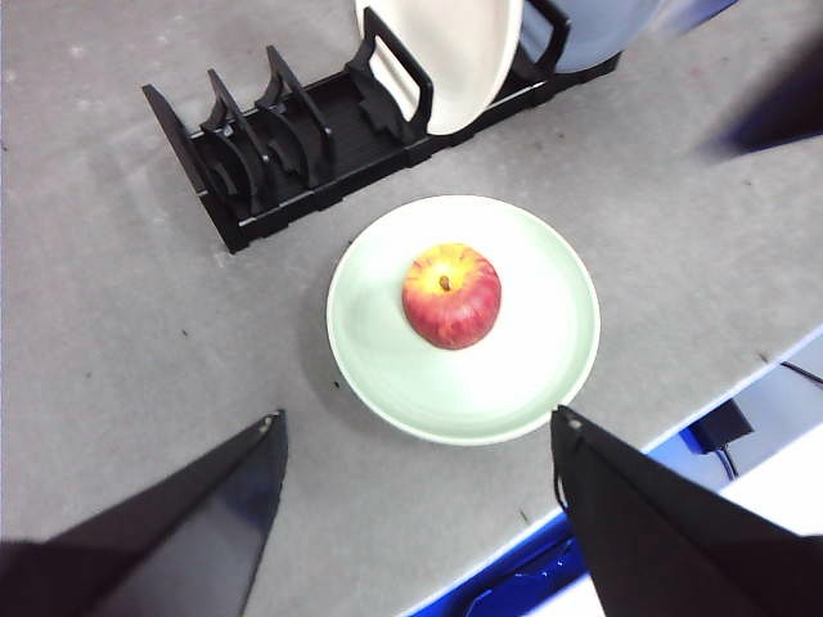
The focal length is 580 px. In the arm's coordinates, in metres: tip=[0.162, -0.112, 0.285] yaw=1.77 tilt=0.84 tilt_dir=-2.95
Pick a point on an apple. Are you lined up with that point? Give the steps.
Apple: pixel (450, 296)
Where the gripper would land if lowered vertically: (422, 550)
Gap right in the image ≈ 0.021 m
Gap up in the image ≈ 0.150 m
Image right, in the arm's axes = (cos(yaw), sin(yaw)) = (cos(1.77), sin(1.77)) = (-0.198, 0.980)
Image up, in the arm's axes = (-sin(yaw), cos(yaw)) = (-0.980, -0.198)
Move = gap right * image right + gap up * image up = 0.021 * (-0.198, 0.980) + 0.150 * (-0.980, -0.198) = (-0.151, -0.009) m
New position = tip + move = (0.162, -0.112) + (-0.151, -0.009) = (0.011, -0.121) m
Distance to move = sqrt((-0.151)^2 + (-0.009)^2) = 0.151 m
Lined up (within 0.02 m)? 0.151 >= 0.02, so no
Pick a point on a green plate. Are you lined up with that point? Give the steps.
Green plate: pixel (515, 373)
Where the gripper would land if lowered vertically: (422, 550)
Gap right in the image ≈ 0.070 m
Gap up in the image ≈ 0.118 m
Image right, in the arm's axes = (cos(yaw), sin(yaw)) = (cos(1.77), sin(1.77)) = (-0.198, 0.980)
Image up, in the arm's axes = (-sin(yaw), cos(yaw)) = (-0.980, -0.198)
Move = gap right * image right + gap up * image up = 0.070 * (-0.198, 0.980) + 0.118 * (-0.980, -0.198) = (-0.130, 0.045) m
New position = tip + move = (0.162, -0.112) + (-0.130, 0.045) = (0.032, -0.067) m
Distance to move = sqrt((-0.130)^2 + 0.045^2) = 0.138 m
Lined up (within 0.02 m)? 0.138 >= 0.02, so no
